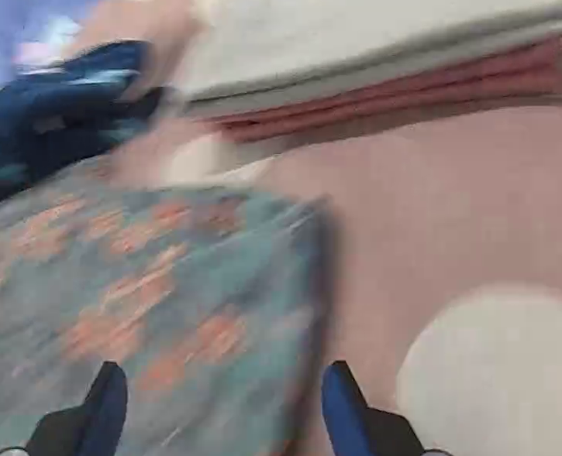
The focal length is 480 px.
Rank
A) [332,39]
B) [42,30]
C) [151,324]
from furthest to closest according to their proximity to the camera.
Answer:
[42,30]
[332,39]
[151,324]

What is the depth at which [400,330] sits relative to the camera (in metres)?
0.148

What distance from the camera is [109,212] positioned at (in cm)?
23.4

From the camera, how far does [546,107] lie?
196mm

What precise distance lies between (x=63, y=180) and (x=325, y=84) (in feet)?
0.604

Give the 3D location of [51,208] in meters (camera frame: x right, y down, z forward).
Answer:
(-0.138, -0.013, 0.264)

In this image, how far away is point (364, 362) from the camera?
0.471 feet

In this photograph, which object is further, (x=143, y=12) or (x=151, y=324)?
(x=143, y=12)

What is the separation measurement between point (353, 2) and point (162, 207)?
0.533ft

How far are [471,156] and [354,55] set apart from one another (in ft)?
0.230

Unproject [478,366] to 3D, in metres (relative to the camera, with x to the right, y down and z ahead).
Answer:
(0.061, 0.041, 0.131)

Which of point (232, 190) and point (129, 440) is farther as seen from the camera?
point (232, 190)

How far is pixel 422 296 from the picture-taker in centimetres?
15.4

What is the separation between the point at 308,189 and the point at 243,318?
2.61 inches

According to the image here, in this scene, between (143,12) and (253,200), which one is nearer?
(253,200)

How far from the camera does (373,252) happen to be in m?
0.173

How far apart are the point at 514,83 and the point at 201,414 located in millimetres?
202

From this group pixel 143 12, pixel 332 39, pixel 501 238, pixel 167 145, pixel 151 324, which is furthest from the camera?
pixel 143 12

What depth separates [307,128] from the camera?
0.237 metres

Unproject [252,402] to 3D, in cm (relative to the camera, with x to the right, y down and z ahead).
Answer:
(-0.8, 5.6, 14.5)

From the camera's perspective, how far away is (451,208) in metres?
0.175

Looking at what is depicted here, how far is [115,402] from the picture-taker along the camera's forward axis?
100mm

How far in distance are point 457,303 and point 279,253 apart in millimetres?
68
